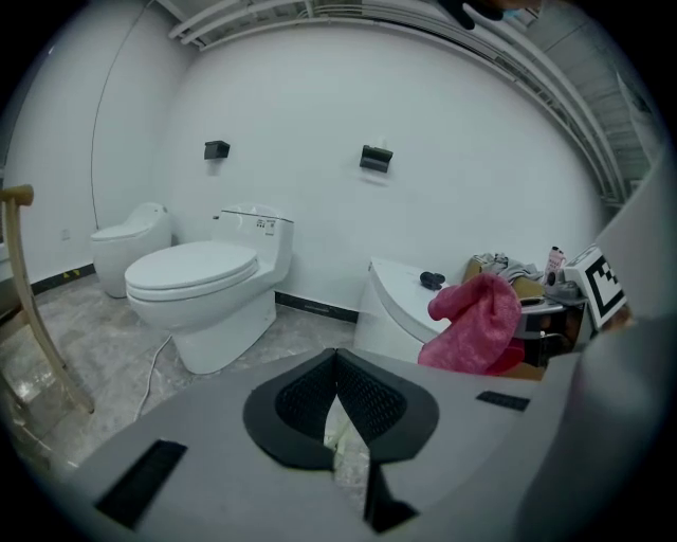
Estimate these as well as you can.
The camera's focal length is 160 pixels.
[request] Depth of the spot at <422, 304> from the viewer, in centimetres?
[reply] 40.3
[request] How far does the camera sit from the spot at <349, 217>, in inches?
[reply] 36.8
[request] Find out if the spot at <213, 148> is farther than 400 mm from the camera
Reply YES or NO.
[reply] YES
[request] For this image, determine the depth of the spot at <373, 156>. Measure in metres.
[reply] 0.769
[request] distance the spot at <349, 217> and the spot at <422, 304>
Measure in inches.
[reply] 27.3
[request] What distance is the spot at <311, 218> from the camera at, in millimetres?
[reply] 954
